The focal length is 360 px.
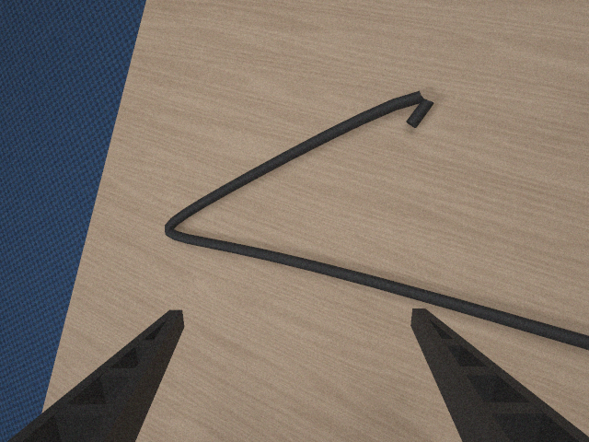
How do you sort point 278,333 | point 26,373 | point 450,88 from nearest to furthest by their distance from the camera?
point 450,88 < point 278,333 < point 26,373

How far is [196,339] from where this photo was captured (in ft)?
0.740

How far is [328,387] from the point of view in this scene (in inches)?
7.80

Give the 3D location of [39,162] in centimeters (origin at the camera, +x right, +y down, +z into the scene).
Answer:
(-111.6, -25.5, 158.7)

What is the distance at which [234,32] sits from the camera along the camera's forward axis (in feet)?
0.708

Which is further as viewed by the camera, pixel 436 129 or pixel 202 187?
pixel 202 187

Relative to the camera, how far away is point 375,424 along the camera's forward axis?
19.0cm

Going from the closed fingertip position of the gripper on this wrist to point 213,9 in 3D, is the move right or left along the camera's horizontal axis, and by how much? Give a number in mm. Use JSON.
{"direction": "left", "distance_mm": 50}

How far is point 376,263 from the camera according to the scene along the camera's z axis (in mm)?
189

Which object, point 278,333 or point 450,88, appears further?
point 278,333

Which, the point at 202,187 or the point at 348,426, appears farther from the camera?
the point at 202,187

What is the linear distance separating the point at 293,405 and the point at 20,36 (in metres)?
2.087

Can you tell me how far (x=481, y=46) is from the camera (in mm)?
173

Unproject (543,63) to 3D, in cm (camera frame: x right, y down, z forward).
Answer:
(11.3, -7.2, 16.5)

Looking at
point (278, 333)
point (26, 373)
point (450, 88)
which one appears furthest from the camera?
point (26, 373)

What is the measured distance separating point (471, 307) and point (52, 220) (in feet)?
5.866

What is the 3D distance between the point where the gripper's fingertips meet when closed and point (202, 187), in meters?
0.139

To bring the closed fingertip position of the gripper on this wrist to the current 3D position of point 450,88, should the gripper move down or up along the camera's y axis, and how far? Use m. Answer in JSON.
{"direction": "up", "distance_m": 0.093}

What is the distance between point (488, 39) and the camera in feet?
0.564

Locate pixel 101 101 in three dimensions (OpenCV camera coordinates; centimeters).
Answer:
(-78.0, -48.2, 147.0)

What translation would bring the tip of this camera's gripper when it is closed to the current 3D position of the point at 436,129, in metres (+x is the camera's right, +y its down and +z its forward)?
(0.069, -0.074, 0.072)

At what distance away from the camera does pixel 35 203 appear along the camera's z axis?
1.596 metres

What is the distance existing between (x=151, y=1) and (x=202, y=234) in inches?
6.10

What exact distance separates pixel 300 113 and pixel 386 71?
0.050 m

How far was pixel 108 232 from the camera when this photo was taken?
9.77 inches

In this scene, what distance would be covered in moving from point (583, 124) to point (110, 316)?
28.8 cm

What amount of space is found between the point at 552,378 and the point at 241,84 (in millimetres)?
218
